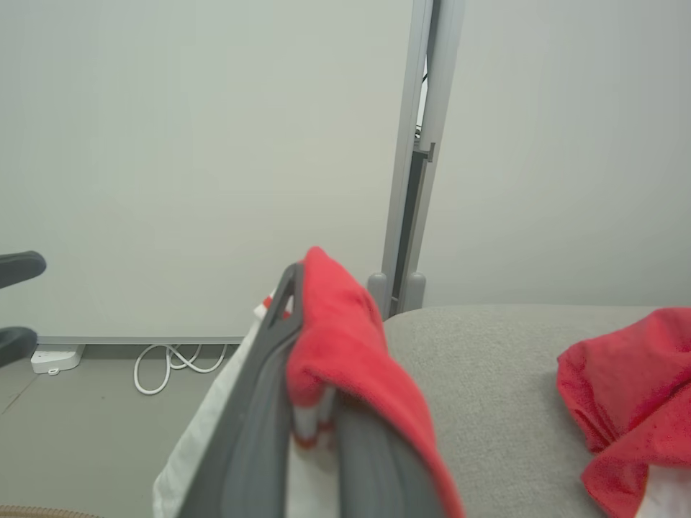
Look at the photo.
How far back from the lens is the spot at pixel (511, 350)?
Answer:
Depth: 36.0 cm.
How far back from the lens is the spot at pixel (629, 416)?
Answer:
Depth: 21.6 cm.
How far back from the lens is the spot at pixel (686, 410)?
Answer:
Depth: 19.6 cm.
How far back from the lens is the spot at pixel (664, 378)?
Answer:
Depth: 20.6 cm.
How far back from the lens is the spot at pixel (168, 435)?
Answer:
Depth: 62.4 cm.
